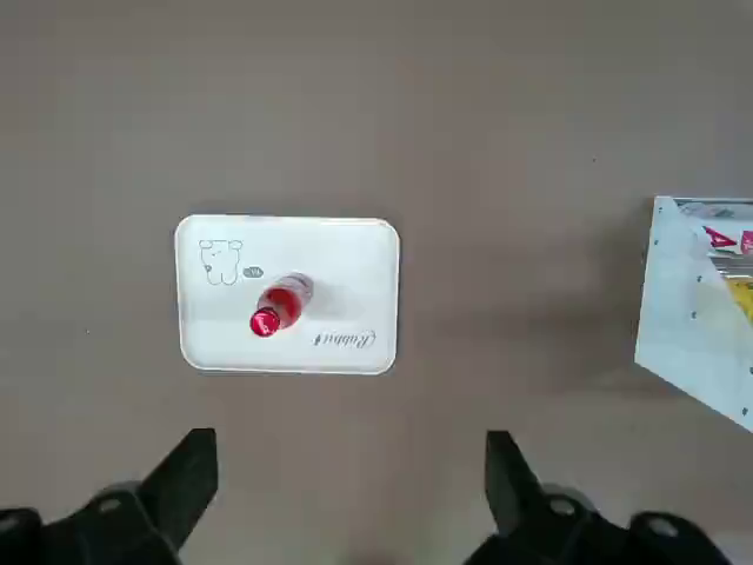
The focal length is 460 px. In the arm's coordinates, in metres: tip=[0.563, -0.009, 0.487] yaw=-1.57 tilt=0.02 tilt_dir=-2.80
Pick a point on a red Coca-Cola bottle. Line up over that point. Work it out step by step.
Red Coca-Cola bottle: at (284, 300)
Going straight down, the gripper lands at: (375, 274)
Gap right in the image ≈ -0.100 m
Gap up in the image ≈ -0.014 m
Image right, in the arm's axes = (cos(yaw), sin(yaw)) = (cos(-1.57), sin(-1.57)) = (0.001, -1.000)
Image up, in the arm's axes = (-sin(yaw), cos(yaw)) = (1.000, 0.001)
Move = gap right × image right + gap up × image up = -0.100 × (0.001, -1.000) + (-0.014) × (1.000, 0.001) = (-0.014, 0.100) m
Goal = tip + move = (0.563, -0.009) + (-0.014, 0.100) = (0.549, 0.091) m
Distance to move = √((-0.014)² + 0.100²) = 0.101 m
Lined up before the move (within 0.02 m)? 0.101 ≥ 0.02, so no
